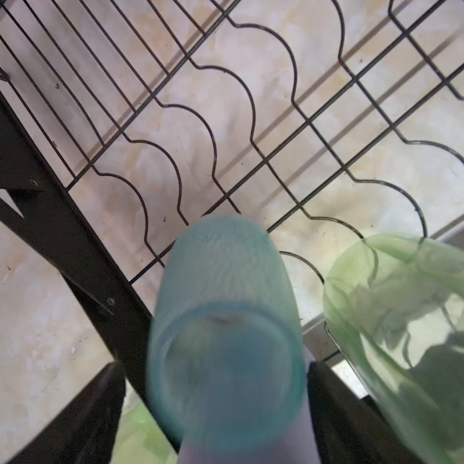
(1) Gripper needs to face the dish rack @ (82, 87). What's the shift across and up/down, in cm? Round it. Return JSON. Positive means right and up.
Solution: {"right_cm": -11, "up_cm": 9}
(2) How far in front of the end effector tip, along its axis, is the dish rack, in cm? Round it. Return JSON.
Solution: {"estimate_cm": 19}
